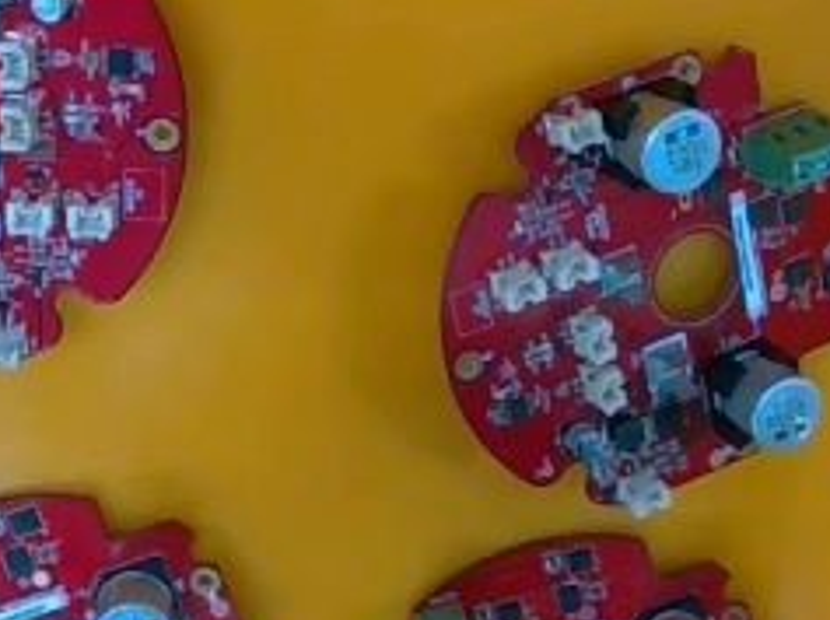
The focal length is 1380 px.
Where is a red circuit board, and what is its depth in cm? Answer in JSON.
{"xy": [793, 271], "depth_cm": 27.8}
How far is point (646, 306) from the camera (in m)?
0.271
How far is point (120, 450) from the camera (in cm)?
27.9
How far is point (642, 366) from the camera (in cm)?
27.4
